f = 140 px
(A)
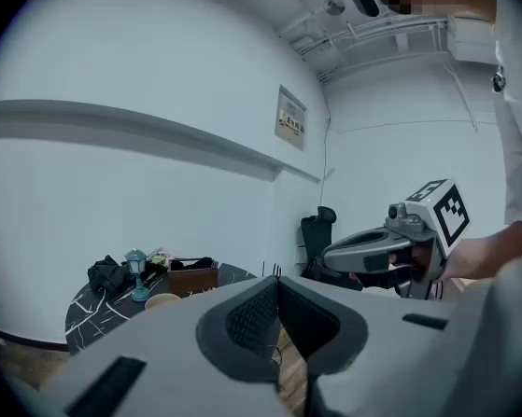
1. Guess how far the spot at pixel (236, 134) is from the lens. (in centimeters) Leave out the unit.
84.5
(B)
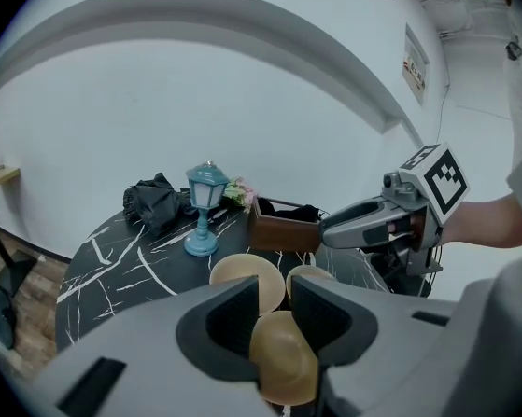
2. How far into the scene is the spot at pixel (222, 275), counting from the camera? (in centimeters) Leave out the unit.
22.1
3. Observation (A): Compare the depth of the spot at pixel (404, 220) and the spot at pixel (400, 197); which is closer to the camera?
spot at pixel (404, 220)
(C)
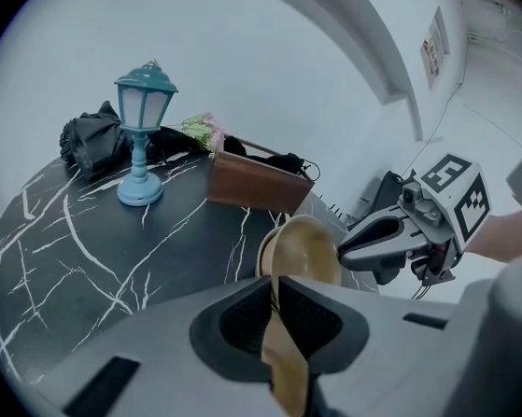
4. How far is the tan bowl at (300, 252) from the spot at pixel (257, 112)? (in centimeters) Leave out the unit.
54.6
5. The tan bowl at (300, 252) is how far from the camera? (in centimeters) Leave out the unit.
16.4
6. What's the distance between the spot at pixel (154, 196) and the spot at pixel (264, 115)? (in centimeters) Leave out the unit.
50.3
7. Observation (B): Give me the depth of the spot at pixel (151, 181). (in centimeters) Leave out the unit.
35.2
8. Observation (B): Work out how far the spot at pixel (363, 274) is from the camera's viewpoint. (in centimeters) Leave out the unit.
33.7
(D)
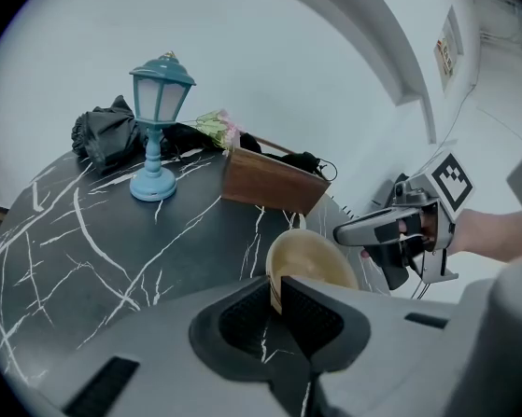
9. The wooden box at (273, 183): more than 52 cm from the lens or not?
No.
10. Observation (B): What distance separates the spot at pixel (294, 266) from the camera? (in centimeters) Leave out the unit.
32.2
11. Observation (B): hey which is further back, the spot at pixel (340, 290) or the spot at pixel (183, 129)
spot at pixel (183, 129)
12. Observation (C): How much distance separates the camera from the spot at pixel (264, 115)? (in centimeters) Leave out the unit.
50.7
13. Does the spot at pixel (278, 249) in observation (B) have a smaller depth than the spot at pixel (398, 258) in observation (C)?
No.
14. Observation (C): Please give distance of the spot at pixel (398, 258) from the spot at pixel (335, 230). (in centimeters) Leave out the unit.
27.4
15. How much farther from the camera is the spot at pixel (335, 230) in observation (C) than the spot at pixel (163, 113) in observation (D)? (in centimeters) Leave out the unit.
24.2
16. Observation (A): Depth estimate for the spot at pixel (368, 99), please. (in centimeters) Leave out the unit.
120.0
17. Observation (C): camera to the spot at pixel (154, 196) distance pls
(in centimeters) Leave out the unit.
19.7
